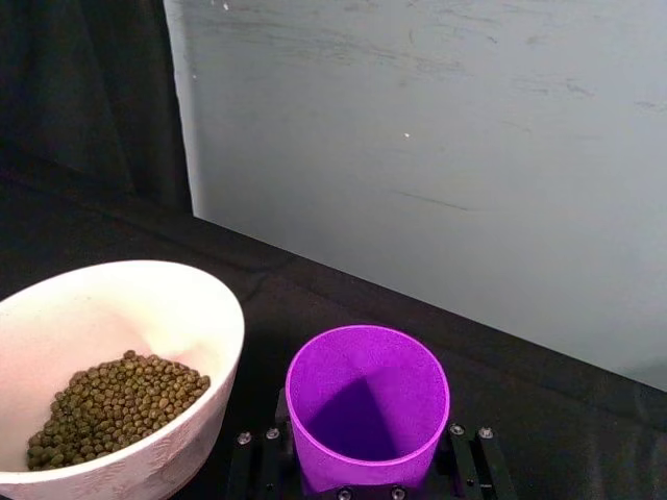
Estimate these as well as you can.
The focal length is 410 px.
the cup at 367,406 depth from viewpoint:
16.1 centimeters
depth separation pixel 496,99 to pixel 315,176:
19.7 centimeters
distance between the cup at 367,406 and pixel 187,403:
12.4 centimeters
